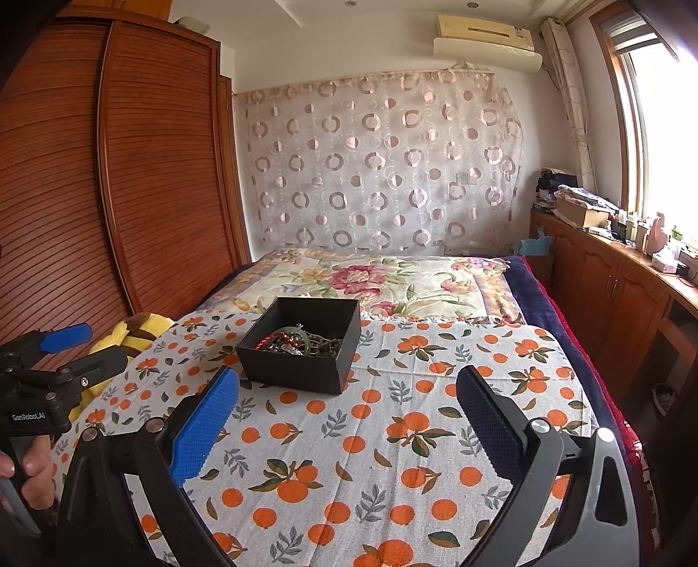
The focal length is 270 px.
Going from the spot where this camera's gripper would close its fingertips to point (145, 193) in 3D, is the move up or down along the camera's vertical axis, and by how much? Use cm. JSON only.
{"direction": "up", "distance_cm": 42.2}

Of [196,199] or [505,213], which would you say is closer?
[196,199]

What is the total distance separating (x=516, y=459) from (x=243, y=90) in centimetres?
270.6

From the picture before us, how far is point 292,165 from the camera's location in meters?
2.025

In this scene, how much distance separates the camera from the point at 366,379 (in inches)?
12.19

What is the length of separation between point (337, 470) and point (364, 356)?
166 millimetres

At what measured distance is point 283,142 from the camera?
194.1cm

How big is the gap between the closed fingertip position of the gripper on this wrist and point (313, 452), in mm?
150

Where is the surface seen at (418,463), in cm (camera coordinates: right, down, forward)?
(6.4, 15.2, 20.0)

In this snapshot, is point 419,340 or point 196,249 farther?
point 196,249

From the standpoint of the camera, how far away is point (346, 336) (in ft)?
0.997

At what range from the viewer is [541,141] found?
146.7 centimetres

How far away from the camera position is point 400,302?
3.304ft

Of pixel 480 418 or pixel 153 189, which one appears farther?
pixel 153 189

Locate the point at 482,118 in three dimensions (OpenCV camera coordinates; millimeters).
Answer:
(1020, -1329, 1526)

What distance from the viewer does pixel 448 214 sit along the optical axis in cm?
195.4

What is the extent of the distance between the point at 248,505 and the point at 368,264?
4.190 feet

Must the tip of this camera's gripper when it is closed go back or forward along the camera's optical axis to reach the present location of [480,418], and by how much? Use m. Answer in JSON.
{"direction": "back", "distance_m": 0.047}

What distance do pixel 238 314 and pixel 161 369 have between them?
184 mm

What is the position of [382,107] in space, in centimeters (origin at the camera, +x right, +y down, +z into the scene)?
(26.4, -142.4, 167.3)

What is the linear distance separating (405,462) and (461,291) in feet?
3.121

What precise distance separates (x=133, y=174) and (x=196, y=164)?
0.389 metres

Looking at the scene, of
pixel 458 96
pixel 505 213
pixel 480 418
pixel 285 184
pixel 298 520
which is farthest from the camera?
pixel 285 184

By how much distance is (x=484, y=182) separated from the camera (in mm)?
1750

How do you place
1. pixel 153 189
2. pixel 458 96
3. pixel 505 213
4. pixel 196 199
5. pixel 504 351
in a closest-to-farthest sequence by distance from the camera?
pixel 504 351
pixel 153 189
pixel 196 199
pixel 458 96
pixel 505 213

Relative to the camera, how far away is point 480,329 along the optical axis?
0.367 m

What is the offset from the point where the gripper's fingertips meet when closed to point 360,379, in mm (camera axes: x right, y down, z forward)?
(14, 65, 180)
